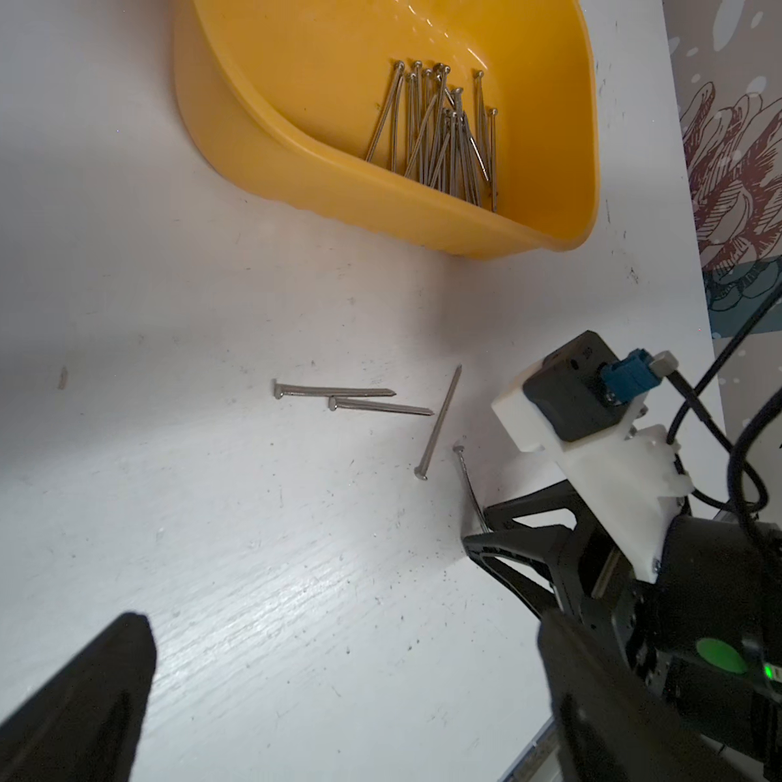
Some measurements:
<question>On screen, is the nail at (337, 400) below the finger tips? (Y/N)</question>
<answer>N.</answer>
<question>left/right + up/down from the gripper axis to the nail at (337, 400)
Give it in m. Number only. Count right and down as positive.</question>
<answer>[-0.006, 0.022]</answer>
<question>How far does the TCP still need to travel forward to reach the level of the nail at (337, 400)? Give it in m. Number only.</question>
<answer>0.136</answer>
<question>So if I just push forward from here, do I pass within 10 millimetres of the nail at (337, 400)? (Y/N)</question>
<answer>N.</answer>
